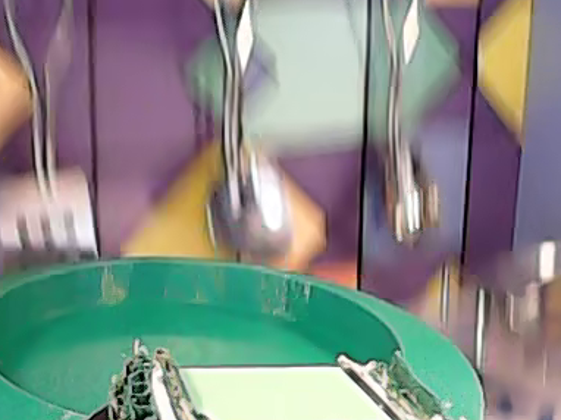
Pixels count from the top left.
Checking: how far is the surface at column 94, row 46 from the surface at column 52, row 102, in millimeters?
23 millimeters

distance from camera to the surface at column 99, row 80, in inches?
12.4 inches

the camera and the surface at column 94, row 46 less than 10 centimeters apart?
no

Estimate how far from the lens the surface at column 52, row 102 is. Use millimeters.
308 millimeters

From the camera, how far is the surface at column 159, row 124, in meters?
0.326 meters

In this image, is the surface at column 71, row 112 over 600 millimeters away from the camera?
no

